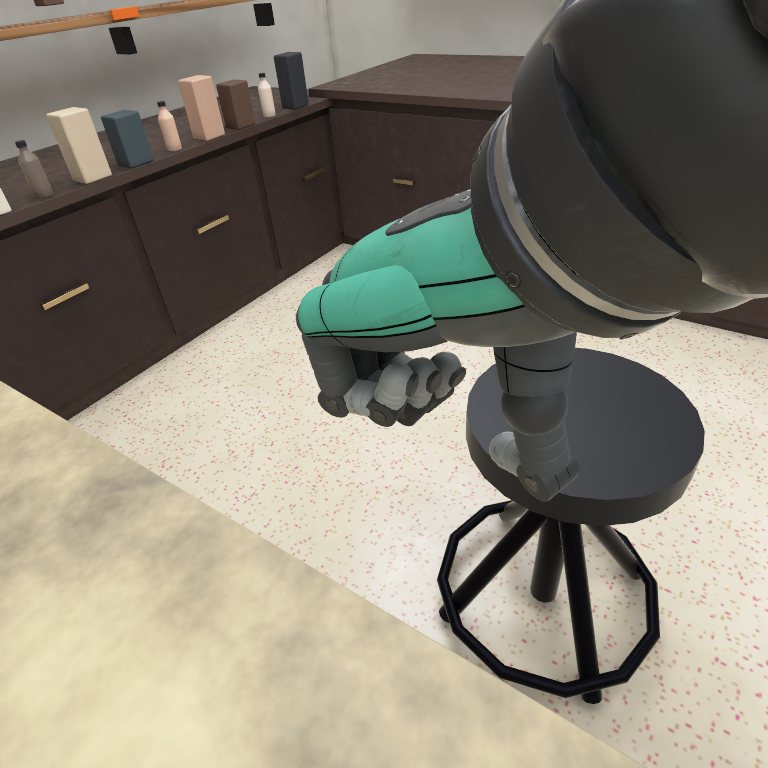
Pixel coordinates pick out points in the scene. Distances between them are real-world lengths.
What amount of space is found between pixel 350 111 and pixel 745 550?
8.409 ft

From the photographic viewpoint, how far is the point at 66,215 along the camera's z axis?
6.470ft

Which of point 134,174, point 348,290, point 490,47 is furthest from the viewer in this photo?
point 490,47

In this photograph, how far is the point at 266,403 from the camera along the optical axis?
2.226m

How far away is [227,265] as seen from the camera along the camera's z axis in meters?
2.662

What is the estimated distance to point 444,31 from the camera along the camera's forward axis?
12.174ft

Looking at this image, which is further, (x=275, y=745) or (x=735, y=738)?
(x=735, y=738)

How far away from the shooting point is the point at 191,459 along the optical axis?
2.005 m

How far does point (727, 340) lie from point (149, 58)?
10.956 ft

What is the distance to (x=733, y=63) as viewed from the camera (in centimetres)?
6.8

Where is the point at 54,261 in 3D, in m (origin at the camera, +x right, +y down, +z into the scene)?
(-1.193, -0.443, 1.985)

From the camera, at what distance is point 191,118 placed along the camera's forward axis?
2.300 metres

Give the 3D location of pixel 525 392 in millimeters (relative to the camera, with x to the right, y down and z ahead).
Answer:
(47, 3, 180)

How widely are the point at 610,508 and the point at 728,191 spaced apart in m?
0.938

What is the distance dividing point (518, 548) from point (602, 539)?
22.5cm

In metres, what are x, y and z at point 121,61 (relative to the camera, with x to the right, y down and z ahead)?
(-1.430, -1.757, 2.987)

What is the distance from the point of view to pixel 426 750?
1.523ft

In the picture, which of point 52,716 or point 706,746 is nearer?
point 52,716

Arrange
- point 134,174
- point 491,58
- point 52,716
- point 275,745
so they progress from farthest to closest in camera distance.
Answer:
1. point 491,58
2. point 134,174
3. point 52,716
4. point 275,745

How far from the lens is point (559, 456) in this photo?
197mm

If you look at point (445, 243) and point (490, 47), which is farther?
point (490, 47)

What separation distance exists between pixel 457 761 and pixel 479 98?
2.543 metres

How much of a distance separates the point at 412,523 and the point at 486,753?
1.262 meters
